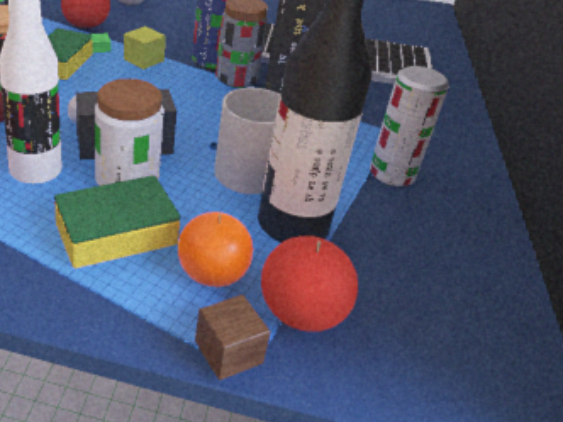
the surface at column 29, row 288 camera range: 55.6 cm
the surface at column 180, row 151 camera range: 75.7 cm
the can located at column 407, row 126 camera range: 71.9 cm
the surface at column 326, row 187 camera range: 62.1 cm
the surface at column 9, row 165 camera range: 66.2 cm
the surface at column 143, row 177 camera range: 64.5 cm
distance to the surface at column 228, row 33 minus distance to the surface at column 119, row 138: 22.9 cm
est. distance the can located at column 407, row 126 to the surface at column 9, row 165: 44.2 cm
